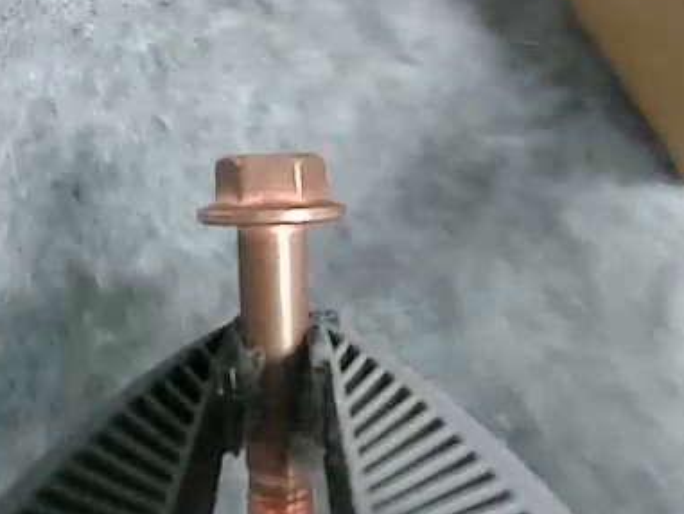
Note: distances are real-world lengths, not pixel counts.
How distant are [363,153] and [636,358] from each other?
70 millimetres

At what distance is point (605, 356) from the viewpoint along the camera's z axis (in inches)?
6.75

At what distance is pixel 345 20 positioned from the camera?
0.166 metres

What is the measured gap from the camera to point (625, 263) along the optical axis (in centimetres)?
17.2

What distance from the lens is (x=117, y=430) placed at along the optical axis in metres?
0.104

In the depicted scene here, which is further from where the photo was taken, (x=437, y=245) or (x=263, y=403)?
(x=437, y=245)

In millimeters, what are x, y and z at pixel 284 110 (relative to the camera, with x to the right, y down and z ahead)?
(-12, -30, 165)

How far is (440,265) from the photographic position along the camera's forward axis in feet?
0.552

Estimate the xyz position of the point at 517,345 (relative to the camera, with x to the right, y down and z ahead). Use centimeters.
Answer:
(3.6, 1.8, 17.0)

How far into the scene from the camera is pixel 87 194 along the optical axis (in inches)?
6.39

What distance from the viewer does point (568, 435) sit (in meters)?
0.171

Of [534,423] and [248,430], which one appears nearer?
[248,430]

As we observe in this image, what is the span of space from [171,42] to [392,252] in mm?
63

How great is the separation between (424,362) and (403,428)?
0.066 meters

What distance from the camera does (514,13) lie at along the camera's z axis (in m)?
0.169
